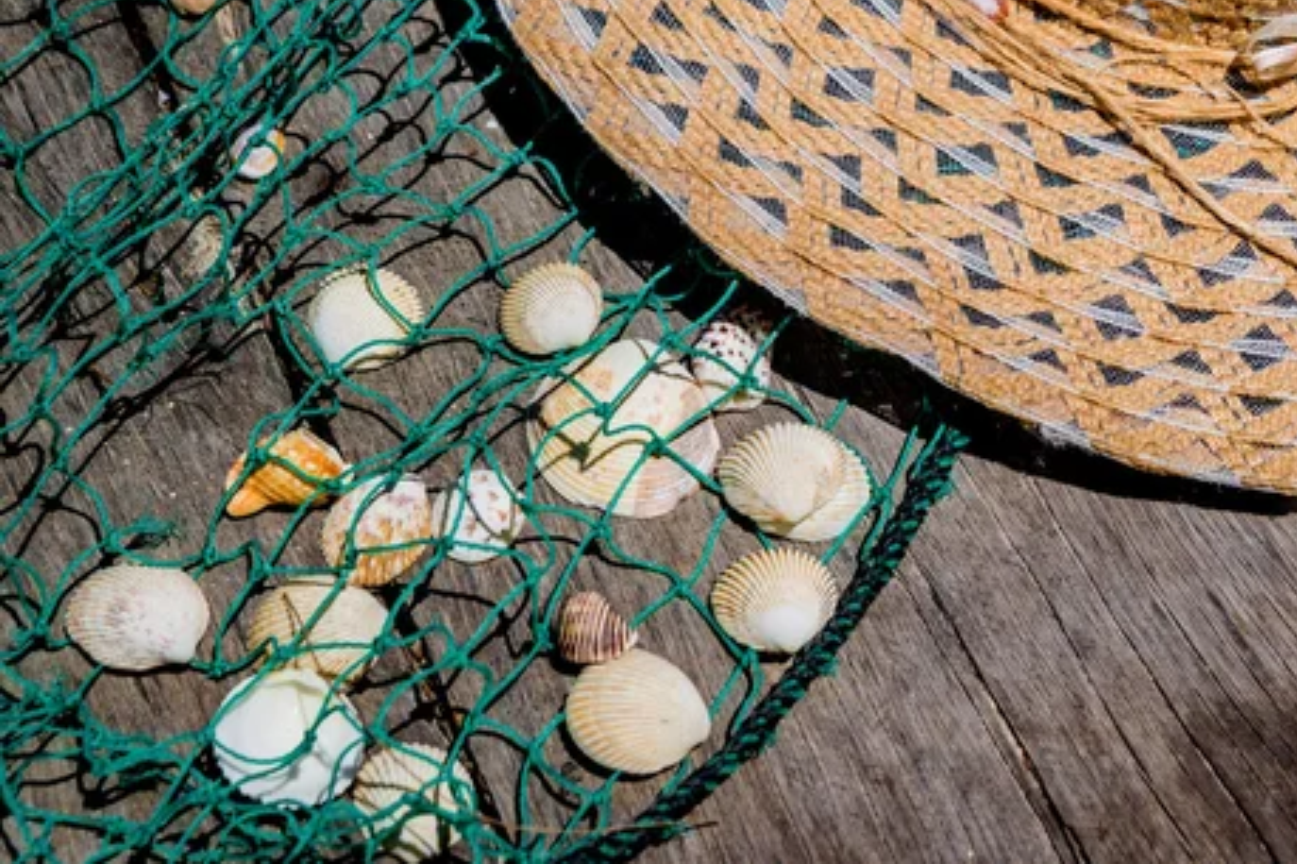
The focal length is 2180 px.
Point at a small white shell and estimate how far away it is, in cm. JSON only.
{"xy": [794, 482], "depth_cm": 66.3}
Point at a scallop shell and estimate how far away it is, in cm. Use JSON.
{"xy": [624, 434], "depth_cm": 68.0}
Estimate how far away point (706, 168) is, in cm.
64.2
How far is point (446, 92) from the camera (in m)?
0.745
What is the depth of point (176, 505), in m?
0.674
